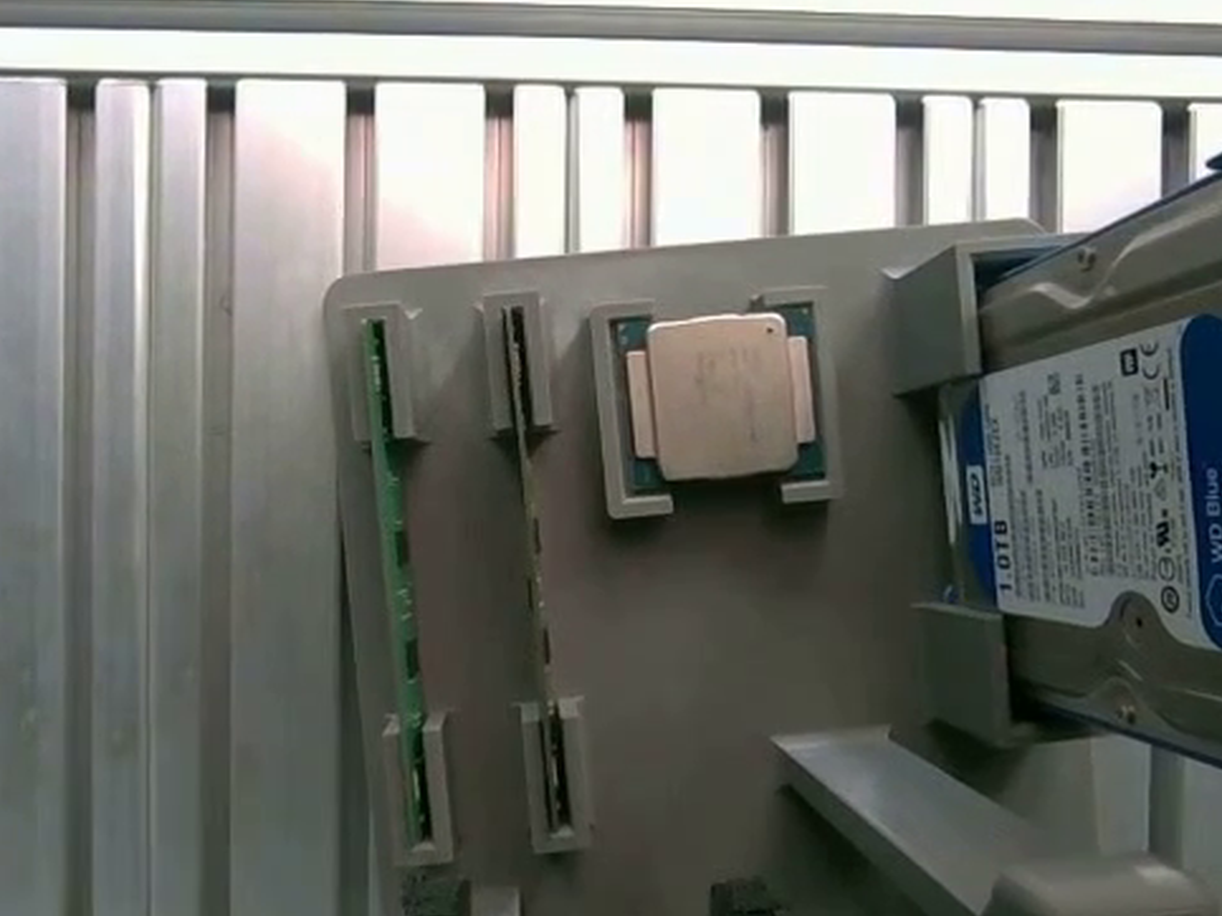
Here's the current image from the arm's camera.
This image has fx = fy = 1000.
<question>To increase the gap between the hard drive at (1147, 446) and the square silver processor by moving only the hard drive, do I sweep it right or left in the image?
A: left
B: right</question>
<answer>B</answer>
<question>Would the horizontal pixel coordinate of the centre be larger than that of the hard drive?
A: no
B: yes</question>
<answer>A</answer>
